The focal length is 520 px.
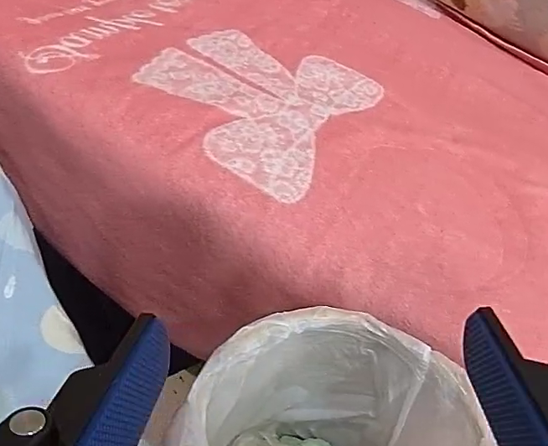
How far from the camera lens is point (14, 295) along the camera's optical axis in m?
0.360

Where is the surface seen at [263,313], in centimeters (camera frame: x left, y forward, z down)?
(1.0, 46.9, 8.3)

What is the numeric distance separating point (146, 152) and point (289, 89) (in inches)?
7.91

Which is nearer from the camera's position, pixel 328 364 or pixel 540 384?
pixel 540 384

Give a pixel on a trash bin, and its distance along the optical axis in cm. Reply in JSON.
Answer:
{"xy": [444, 389], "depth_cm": 40.8}

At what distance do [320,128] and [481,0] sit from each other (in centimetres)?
54.3

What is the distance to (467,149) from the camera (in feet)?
1.960

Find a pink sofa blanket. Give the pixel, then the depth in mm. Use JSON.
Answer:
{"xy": [312, 105], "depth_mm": 561}

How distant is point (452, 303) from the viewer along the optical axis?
0.435m

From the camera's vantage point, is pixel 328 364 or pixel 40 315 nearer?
pixel 40 315

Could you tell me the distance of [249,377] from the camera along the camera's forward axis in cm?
41.8

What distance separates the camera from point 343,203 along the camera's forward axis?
0.476 m

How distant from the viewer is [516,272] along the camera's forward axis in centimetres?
48.3

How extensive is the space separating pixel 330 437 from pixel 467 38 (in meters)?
0.697

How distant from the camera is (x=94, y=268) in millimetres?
562

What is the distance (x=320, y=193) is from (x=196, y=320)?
186mm

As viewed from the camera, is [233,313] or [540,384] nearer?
[540,384]

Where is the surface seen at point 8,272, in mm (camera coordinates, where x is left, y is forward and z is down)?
(210, 370, 43)

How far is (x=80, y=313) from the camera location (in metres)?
0.606
